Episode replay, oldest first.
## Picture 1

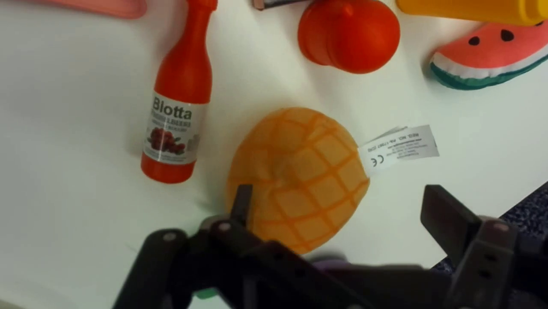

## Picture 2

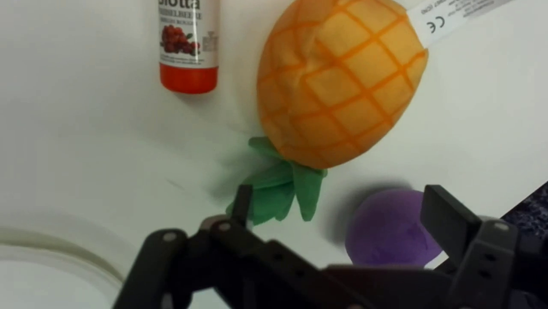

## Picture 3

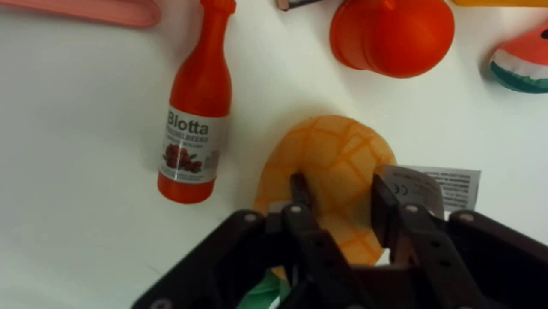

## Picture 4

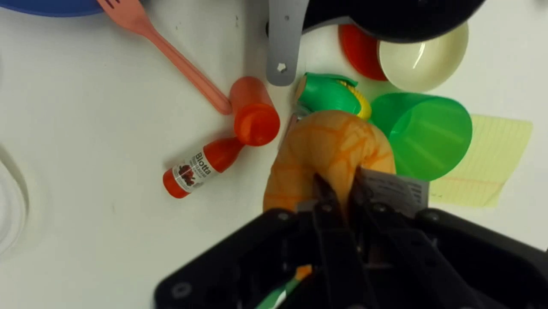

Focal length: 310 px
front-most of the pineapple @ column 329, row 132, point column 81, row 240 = The pineapple @ column 329, row 132.
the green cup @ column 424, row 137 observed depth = 28.8 cm.
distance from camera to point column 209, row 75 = 30.2 cm.
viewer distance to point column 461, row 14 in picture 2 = 14.8 cm.
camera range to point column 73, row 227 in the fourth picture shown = 35.1 cm.
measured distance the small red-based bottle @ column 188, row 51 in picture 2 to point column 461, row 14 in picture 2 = 13.4 cm.
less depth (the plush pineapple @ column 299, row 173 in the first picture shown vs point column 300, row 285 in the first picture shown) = Point column 300, row 285 in the first picture shown.
